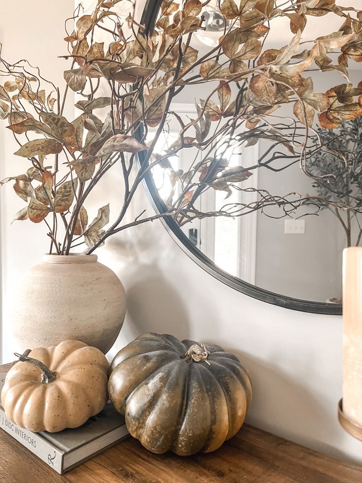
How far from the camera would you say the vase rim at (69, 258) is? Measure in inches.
I'd say 40 inches.
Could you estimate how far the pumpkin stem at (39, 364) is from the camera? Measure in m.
0.83 meters or so.
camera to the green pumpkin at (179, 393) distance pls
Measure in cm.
Roughly 80 centimeters.
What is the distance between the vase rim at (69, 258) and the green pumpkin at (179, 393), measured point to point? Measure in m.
roughly 0.33 meters
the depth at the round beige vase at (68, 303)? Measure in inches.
Close to 38 inches.
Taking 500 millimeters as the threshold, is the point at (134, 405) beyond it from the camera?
yes
